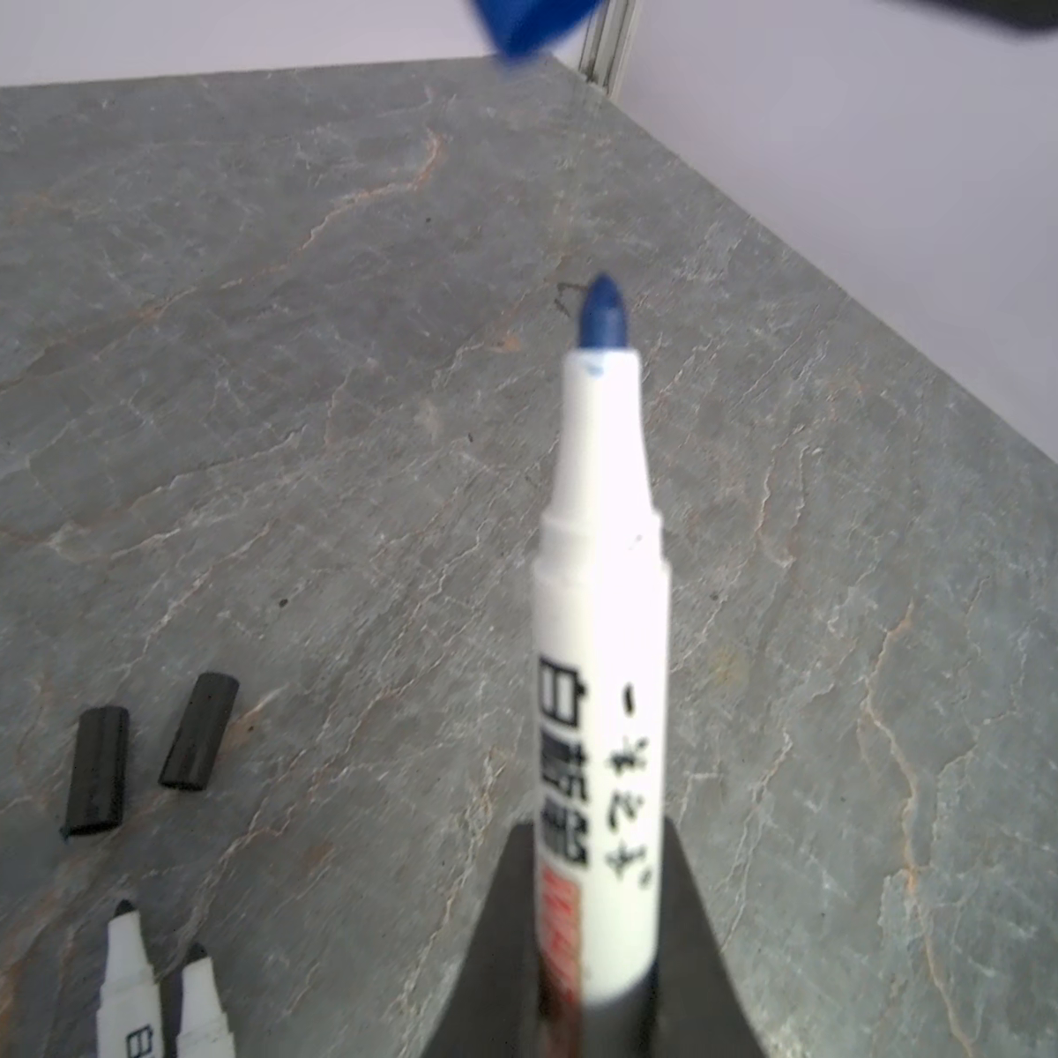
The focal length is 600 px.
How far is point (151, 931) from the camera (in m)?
0.176
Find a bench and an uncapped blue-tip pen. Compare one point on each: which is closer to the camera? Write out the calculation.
Bench: at (87, 320), depth ~ 28.3 cm
Uncapped blue-tip pen: at (600, 596), depth ~ 5.3 cm
Compare the depths: 5.3 < 28.3
Answer: uncapped blue-tip pen
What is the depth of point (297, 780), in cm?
20.6
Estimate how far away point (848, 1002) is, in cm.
21.4
